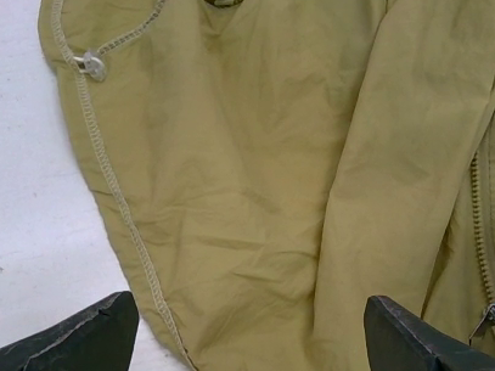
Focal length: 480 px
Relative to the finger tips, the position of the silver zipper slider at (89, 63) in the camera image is higher.
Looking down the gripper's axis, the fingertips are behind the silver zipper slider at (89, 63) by 7.3 in.
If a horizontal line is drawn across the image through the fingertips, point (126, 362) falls below it.
